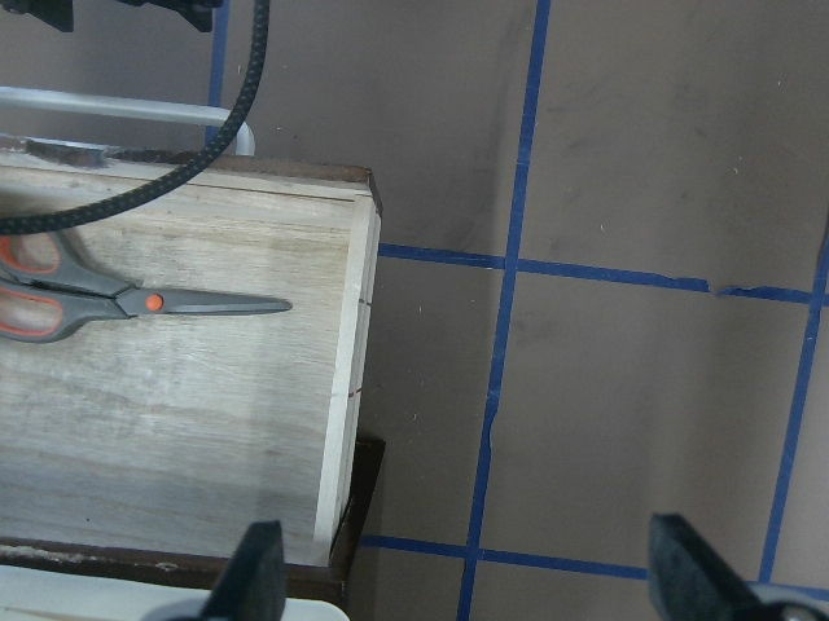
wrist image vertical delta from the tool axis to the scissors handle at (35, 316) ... up: 3 cm
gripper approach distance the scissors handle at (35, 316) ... 21 cm
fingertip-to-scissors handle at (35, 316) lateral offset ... left: 25 cm
